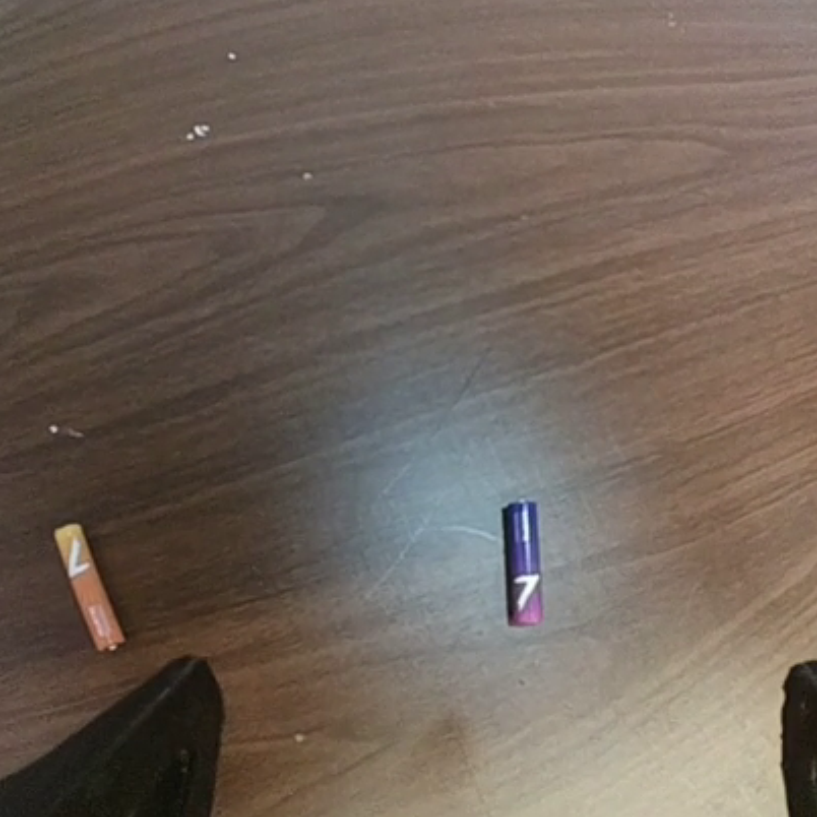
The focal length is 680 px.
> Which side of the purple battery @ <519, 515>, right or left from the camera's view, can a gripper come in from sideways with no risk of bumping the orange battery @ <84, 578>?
right
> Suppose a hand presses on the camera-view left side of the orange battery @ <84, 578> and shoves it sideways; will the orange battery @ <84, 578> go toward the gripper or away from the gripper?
toward the gripper
